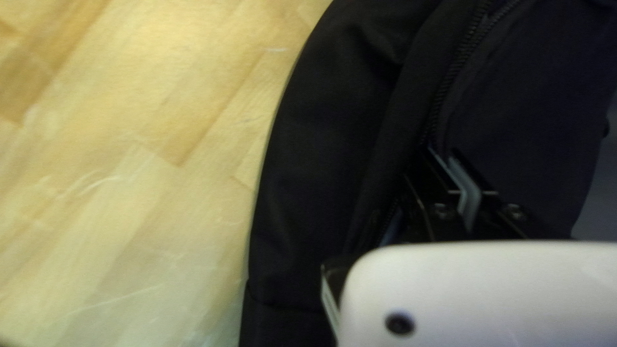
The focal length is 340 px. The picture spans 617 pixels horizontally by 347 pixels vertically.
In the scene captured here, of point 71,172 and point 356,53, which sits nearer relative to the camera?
point 71,172

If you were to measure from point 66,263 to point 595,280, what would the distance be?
202 millimetres

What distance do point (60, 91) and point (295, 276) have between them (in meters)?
0.15

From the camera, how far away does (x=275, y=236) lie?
0.21 metres

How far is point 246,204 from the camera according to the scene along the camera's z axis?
22.1 cm

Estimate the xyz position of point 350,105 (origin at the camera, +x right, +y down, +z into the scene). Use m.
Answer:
(0.028, -0.036, 0.192)

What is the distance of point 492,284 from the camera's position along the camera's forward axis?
76 millimetres

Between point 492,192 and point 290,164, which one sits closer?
point 492,192

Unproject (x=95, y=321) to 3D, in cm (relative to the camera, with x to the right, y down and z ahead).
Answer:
(-11.0, 8.1, 17.9)

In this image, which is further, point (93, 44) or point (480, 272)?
point (93, 44)

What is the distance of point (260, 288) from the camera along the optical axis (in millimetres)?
216

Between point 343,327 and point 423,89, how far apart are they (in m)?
0.12

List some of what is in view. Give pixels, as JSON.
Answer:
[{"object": "zipper", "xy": [450, 77]}]

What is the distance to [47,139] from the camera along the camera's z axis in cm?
14.7

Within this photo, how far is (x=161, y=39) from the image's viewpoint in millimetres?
166

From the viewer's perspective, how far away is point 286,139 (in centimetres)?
20.4

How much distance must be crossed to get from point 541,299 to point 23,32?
0.628 ft

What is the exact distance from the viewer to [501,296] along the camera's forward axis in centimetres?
7.3
